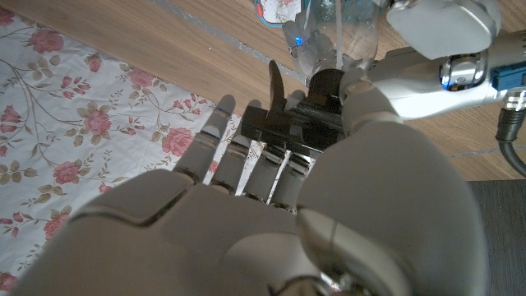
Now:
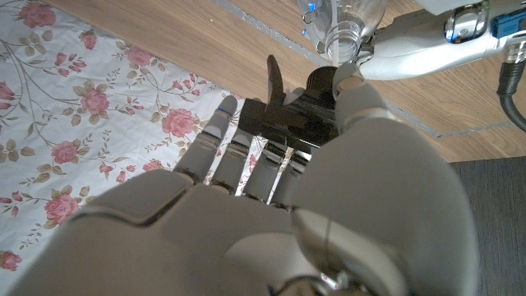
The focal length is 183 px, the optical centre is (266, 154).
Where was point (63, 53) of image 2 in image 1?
[69, 76]
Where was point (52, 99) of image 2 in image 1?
[56, 121]
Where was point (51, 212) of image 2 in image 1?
[50, 233]
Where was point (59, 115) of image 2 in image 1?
[62, 136]
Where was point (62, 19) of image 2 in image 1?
[70, 44]
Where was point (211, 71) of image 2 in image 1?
[211, 91]
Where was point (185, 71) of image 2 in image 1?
[186, 91]
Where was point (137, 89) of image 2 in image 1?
[139, 109]
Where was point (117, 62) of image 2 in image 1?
[121, 84]
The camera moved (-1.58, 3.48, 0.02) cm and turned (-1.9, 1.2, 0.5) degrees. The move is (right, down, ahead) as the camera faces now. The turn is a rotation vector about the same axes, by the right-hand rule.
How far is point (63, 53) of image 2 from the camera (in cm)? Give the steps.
In image 1: (69, 76)
Lens distortion: small, but non-square pixels can throw off triangulation
Depth ≈ 44.3 cm
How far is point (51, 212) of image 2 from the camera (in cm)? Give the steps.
In image 1: (50, 233)
Lens distortion: small, but non-square pixels can throw off triangulation
Depth ≈ 40.8 cm
